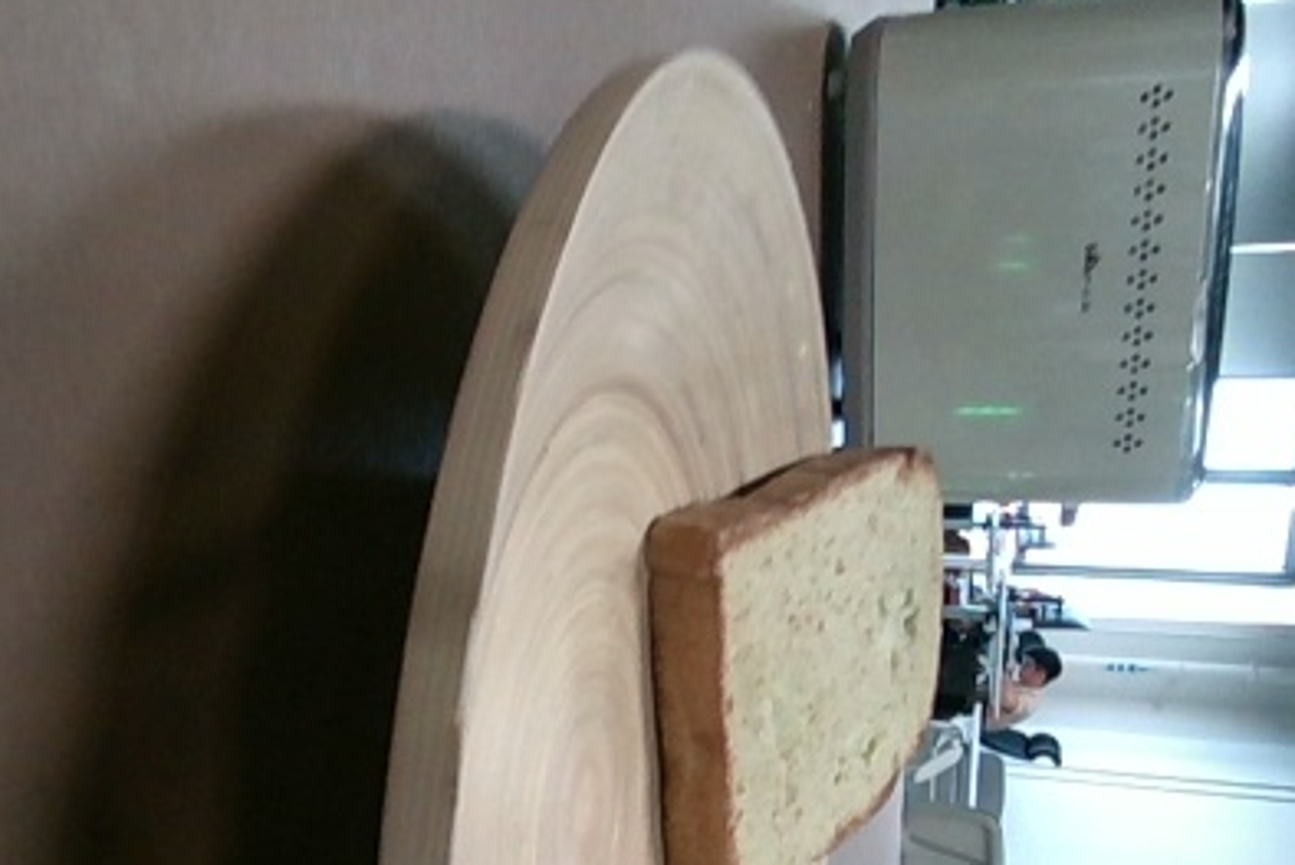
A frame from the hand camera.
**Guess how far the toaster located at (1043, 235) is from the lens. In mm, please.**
597 millimetres from the camera.

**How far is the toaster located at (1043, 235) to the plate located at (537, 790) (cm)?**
About 49.1 centimetres.

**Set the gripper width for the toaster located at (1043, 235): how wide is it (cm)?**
Close to 17.2 centimetres.

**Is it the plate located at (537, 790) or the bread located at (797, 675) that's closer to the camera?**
The plate is nearer the lens.

